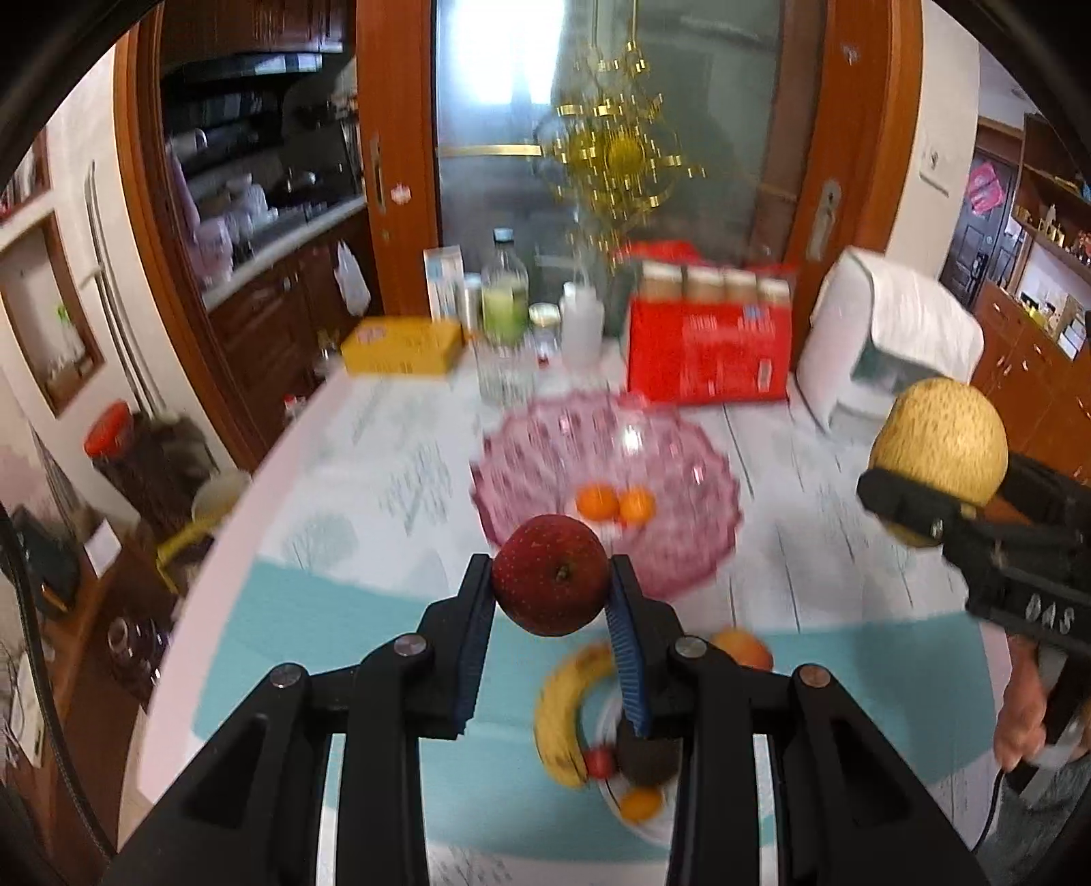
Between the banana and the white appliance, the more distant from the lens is the white appliance.
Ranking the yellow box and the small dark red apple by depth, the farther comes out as the yellow box.
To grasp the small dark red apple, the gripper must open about 3 centimeters.
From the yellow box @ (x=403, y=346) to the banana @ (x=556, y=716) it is 55 centimeters.
